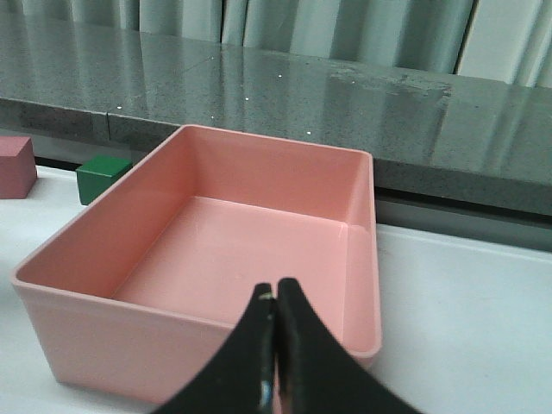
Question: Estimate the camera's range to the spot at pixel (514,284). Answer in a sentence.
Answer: In camera coordinates, the spot at pixel (514,284) has a depth of 49.3 centimetres.

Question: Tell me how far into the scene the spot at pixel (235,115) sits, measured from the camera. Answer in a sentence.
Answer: Seen from the camera, the spot at pixel (235,115) lies at a depth of 62.8 centimetres.

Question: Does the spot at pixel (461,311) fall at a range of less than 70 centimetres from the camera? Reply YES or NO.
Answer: YES.

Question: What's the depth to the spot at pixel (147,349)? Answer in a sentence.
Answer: The distance from the camera to the spot at pixel (147,349) comes out to 28.0 centimetres.

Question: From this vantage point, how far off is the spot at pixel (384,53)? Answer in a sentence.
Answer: The spot at pixel (384,53) has a depth from the camera of 110.5 centimetres.

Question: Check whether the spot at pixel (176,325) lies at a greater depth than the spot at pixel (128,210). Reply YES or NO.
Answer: NO.

